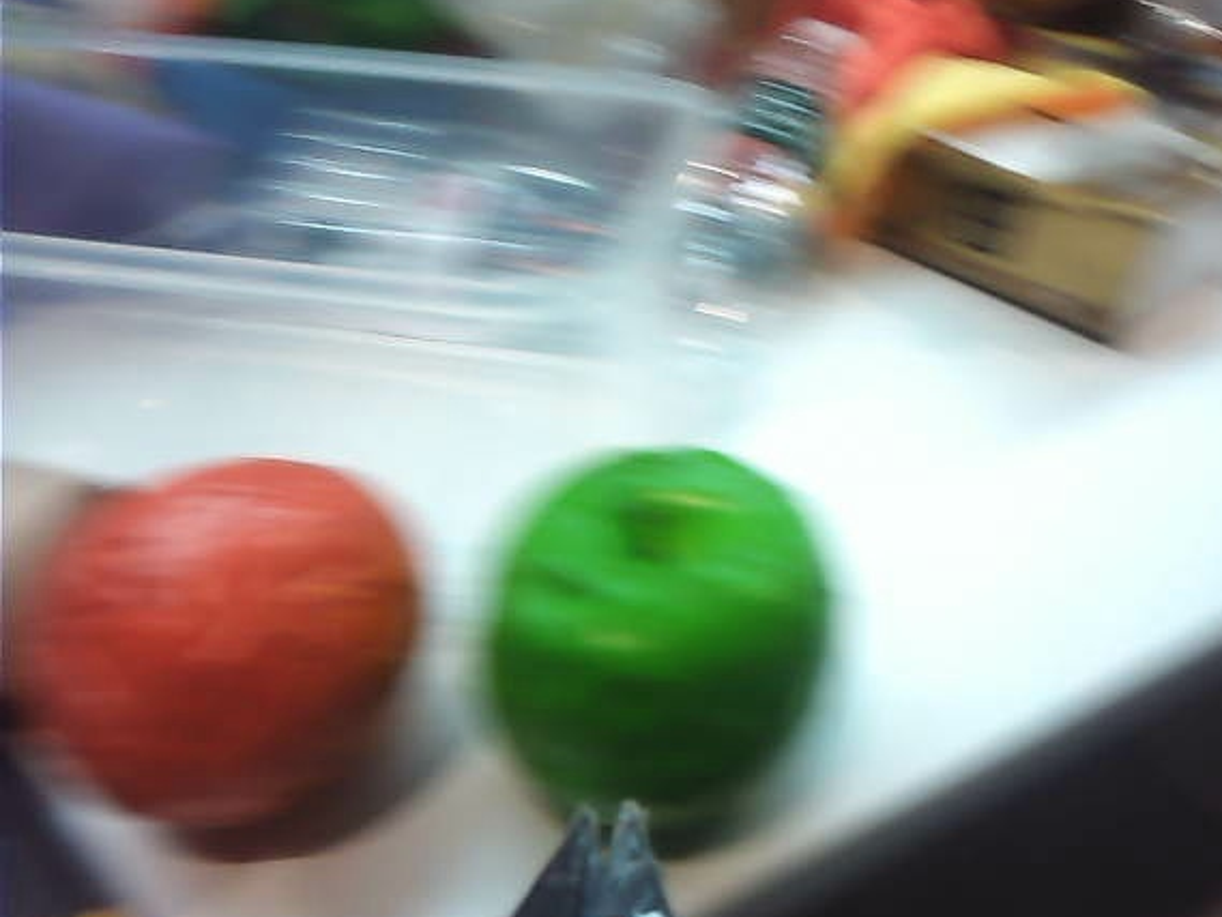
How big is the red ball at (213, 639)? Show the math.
Physical size ~ 7.1 cm
Edge pixels: (140, 810), (289, 463)
Apparent size = sqrt((289 - 140)**2 + (810 - 463)**2) = 378 px
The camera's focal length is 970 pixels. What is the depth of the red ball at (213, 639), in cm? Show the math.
Depth = focal length * physical size / apparent size = 970 * 7.1 / 378 = 18.2 cm
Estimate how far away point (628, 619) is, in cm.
17.7
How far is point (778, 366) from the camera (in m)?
0.36
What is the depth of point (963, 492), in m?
0.31
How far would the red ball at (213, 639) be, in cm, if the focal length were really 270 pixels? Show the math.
Depth = focal length * physical size / apparent size = 270 * 7.1 / 378 = 5.1 cm
